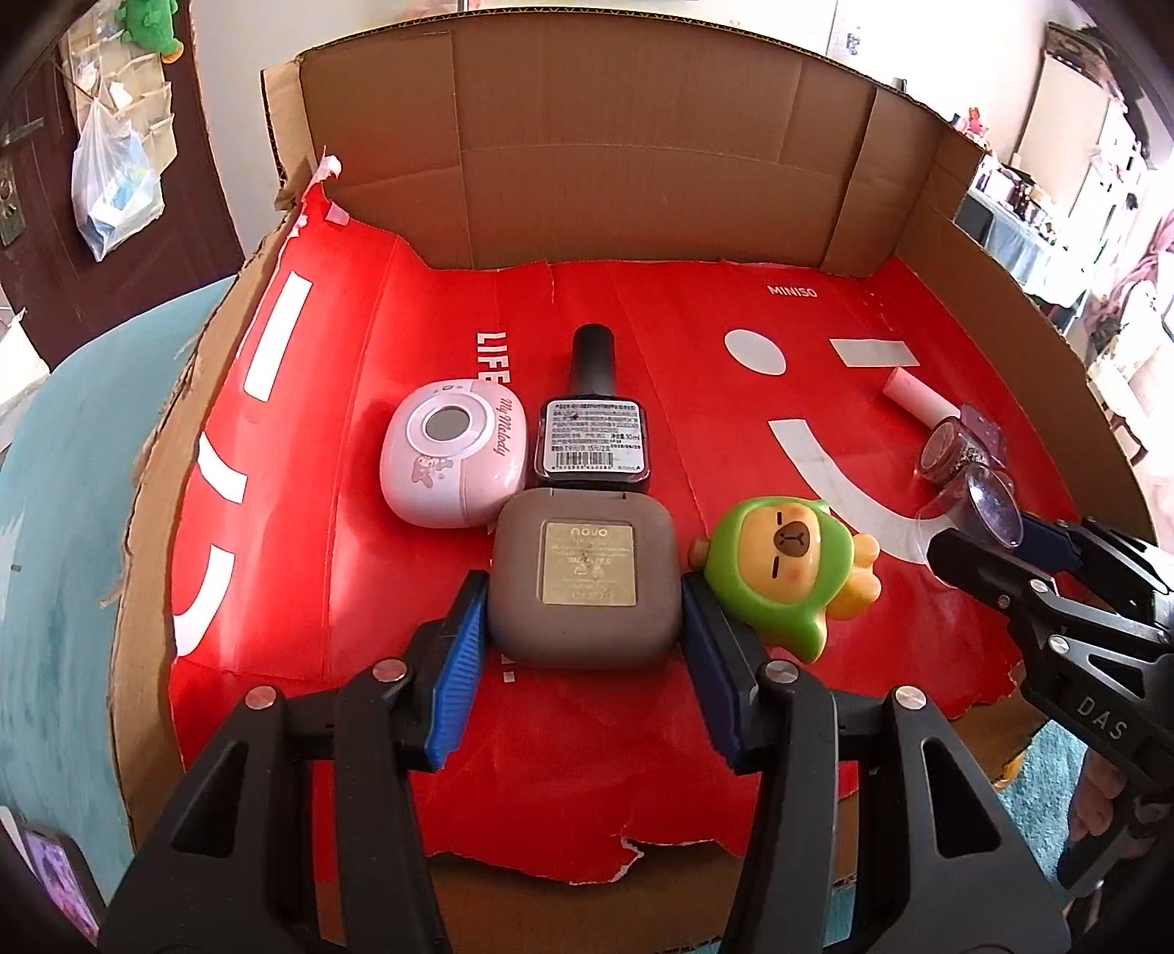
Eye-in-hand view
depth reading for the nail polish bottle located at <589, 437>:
13.5 cm
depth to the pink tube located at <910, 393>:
17.5 cm
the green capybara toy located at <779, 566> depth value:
10.1 cm
